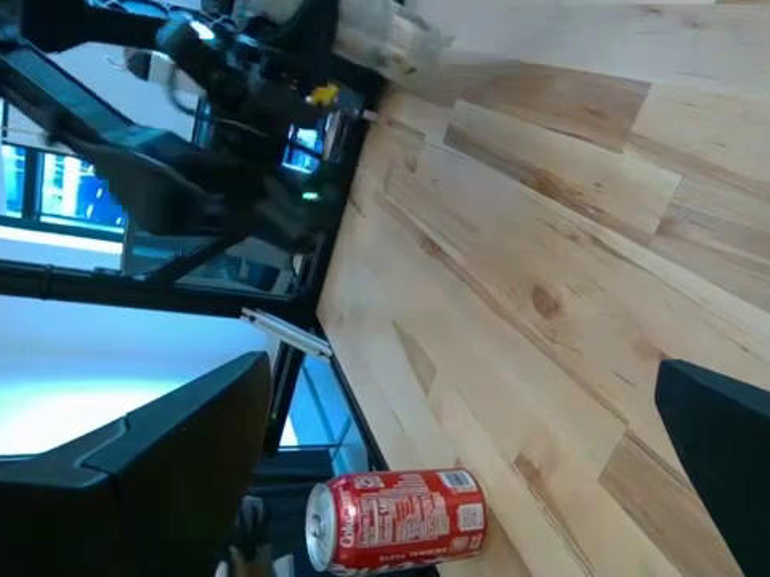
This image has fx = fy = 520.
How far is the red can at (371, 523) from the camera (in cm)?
37.6
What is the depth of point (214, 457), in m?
0.081
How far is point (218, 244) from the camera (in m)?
0.754
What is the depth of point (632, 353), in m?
0.298
